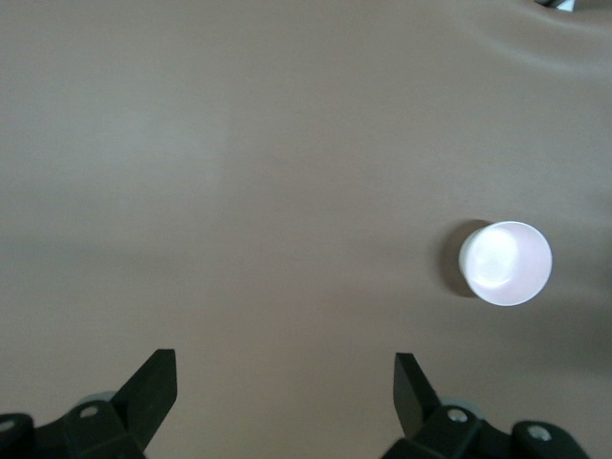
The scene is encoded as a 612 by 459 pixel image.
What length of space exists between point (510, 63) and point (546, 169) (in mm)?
164

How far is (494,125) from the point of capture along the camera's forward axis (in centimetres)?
53.9

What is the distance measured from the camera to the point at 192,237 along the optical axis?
0.547 meters

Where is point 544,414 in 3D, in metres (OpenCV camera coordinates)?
(0.377, 0.289, 0.587)

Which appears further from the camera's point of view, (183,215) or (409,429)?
(183,215)

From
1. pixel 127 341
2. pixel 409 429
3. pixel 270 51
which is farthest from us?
pixel 127 341

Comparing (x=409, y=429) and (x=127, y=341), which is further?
(x=127, y=341)

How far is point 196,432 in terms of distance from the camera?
1.906 feet

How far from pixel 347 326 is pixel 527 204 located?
0.326 m

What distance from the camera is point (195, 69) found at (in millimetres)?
522

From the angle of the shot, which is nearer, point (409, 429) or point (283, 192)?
point (409, 429)

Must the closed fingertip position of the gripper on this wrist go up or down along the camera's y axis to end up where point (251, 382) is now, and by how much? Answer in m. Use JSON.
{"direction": "down", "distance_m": 0.168}

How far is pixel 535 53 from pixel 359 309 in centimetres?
45.3

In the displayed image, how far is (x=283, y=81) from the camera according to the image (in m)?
0.527

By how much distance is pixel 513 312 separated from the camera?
56.8 centimetres

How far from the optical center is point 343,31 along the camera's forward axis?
52.1cm

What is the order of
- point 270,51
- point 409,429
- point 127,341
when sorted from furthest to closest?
point 127,341 > point 270,51 > point 409,429

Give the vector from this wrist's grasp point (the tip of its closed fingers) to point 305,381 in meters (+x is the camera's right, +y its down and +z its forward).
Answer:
(0.005, 0.167, 0.411)

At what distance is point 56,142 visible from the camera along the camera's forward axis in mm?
529

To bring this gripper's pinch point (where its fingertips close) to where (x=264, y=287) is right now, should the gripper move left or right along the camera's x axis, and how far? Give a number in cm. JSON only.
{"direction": "left", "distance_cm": 5.7}

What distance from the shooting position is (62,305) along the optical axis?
55.5 centimetres

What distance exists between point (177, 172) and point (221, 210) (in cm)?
8.4

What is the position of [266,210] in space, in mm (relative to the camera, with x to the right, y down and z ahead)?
(-63, -33, 546)

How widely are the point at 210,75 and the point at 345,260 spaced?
1.084 ft

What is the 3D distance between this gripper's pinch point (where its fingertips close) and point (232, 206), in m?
0.406

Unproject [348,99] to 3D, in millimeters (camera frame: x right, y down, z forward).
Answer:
(57, -192, 531)

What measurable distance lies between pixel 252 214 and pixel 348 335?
0.234 meters
